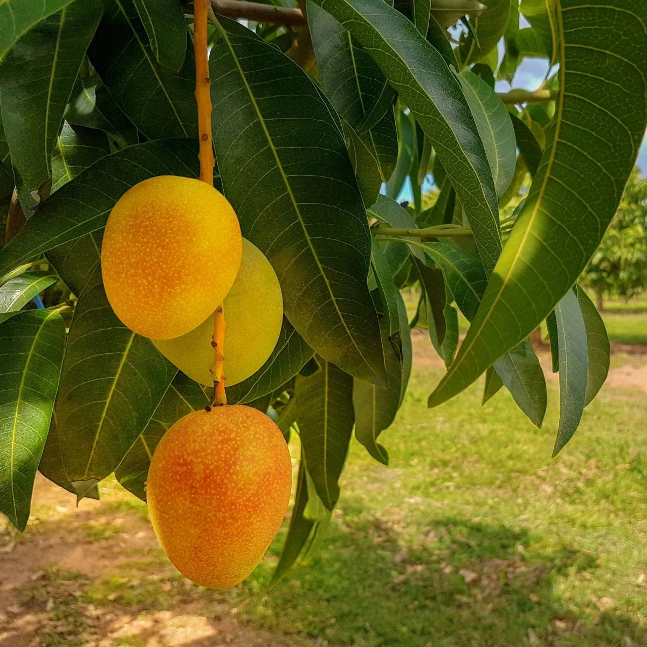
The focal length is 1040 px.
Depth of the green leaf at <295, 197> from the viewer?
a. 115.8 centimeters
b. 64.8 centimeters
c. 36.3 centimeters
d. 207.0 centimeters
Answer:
b
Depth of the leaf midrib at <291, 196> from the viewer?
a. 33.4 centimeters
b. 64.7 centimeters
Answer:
b
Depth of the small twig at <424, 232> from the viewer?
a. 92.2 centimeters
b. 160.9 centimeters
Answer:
a
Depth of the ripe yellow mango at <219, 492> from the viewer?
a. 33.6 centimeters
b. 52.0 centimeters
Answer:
b
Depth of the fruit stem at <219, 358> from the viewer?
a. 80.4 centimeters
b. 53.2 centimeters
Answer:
b
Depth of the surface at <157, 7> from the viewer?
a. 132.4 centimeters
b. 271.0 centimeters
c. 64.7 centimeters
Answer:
c
